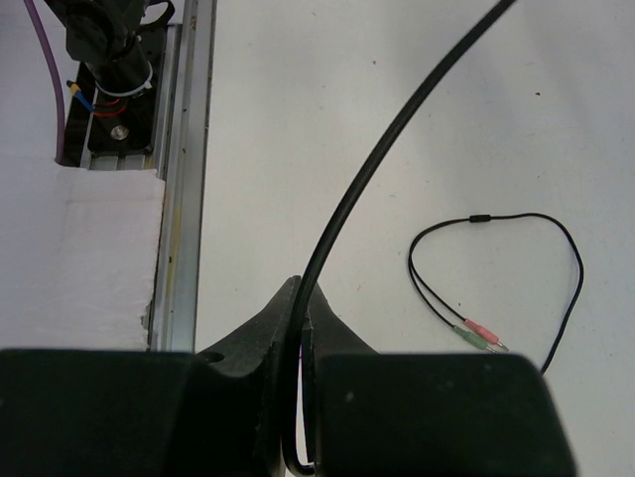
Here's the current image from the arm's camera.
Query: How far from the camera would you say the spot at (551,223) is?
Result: About 41.5 centimetres.
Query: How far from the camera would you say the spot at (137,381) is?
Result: About 3.3 centimetres.
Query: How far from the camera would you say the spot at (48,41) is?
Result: About 50.1 centimetres.
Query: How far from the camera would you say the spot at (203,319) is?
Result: About 36.4 centimetres.
